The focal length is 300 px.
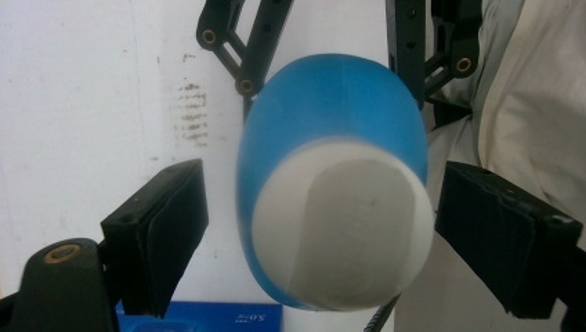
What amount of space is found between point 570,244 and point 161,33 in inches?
14.86

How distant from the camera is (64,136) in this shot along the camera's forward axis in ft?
1.153

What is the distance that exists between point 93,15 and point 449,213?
404mm

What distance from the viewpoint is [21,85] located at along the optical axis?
1.130 ft

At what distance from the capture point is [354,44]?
1.087 ft

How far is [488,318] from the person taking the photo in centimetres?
105.0

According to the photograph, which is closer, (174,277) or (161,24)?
(174,277)

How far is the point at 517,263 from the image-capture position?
8.4 cm

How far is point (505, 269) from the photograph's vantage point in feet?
0.291

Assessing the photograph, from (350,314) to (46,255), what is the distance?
0.364 m

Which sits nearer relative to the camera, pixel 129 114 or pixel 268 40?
pixel 268 40

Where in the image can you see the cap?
(342, 222)

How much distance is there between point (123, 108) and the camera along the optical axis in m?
0.345

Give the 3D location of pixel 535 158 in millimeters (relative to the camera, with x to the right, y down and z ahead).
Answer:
(330, -11, 405)

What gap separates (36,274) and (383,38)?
348mm

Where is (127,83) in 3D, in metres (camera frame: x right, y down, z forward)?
(-0.190, -0.095, 0.342)

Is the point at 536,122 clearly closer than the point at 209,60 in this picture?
No

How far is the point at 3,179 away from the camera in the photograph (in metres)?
0.360
